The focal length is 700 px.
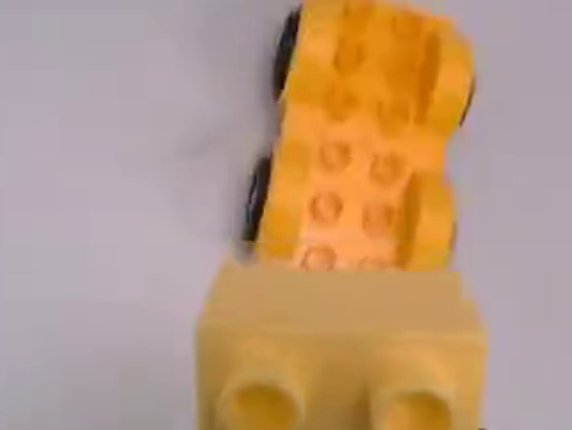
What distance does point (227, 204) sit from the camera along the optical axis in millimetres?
221

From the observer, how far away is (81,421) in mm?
203

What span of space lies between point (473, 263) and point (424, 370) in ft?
0.537

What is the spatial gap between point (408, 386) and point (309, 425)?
0.041 ft

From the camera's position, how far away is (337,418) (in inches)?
3.04

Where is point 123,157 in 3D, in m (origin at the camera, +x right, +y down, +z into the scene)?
(-0.050, -0.017, 0.219)

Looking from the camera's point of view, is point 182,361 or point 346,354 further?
point 182,361

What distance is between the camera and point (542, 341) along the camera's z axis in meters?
0.230

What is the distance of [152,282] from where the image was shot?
213mm

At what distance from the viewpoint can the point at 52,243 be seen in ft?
0.691

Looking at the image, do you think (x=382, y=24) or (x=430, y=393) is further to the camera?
(x=382, y=24)

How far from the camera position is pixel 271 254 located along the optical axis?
7.72 inches

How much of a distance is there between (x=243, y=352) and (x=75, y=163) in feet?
0.508

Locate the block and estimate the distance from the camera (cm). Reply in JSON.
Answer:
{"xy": [339, 429], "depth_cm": 7.8}

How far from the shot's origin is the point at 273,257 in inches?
7.75

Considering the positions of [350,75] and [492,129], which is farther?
[492,129]

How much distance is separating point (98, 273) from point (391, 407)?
0.151 metres

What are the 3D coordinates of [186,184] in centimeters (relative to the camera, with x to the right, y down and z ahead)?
(-3.1, -0.9, 22.0)
